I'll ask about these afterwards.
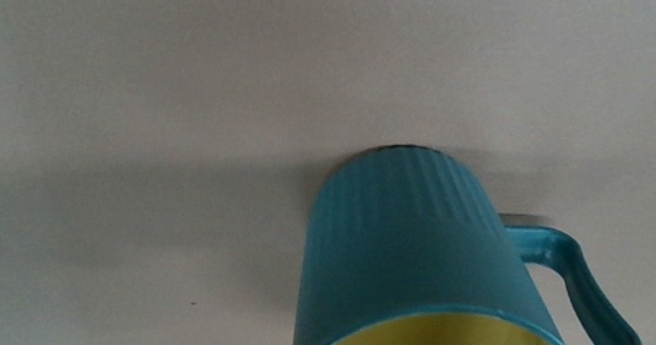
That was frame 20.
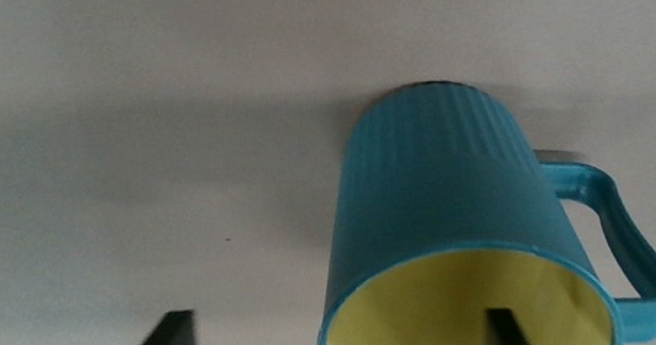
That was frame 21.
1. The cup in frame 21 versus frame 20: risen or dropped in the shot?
risen
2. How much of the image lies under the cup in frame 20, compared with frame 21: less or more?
less
